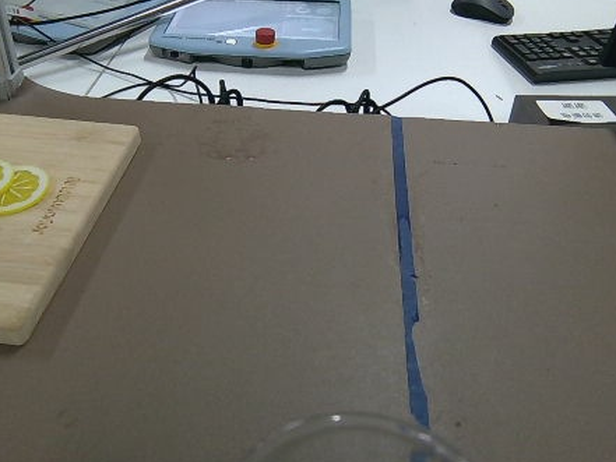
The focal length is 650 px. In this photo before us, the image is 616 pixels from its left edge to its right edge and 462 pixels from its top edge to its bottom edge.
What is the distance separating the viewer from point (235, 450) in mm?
349

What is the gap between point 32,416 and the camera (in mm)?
358

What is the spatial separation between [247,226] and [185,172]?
0.090m

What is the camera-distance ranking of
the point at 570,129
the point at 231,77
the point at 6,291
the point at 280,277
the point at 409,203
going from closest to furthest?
the point at 6,291, the point at 280,277, the point at 409,203, the point at 570,129, the point at 231,77

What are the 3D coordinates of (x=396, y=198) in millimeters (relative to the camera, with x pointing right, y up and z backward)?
(72, 26, -527)

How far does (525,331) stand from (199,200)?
0.261 meters

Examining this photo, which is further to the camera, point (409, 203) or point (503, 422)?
point (409, 203)

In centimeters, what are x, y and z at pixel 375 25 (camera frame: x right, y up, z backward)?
(11.2, 34.2, -106.3)

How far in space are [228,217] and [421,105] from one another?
0.449 meters

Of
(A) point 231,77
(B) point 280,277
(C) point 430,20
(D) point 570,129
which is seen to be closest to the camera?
(B) point 280,277

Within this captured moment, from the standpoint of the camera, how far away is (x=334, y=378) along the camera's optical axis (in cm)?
38.8

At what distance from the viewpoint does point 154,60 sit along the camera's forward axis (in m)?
0.933

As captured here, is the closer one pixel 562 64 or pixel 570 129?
pixel 570 129

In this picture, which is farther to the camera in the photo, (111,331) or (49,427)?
(111,331)

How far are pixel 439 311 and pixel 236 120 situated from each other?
284 mm

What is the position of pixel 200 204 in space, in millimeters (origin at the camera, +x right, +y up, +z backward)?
(-85, 21, -510)

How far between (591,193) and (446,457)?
0.995 ft

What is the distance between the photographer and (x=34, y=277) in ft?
1.363

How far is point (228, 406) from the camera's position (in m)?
0.370

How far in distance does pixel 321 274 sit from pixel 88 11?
2.428 feet

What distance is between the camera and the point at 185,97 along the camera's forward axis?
0.852 metres

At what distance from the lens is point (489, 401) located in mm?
381

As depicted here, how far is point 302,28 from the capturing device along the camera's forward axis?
972 mm
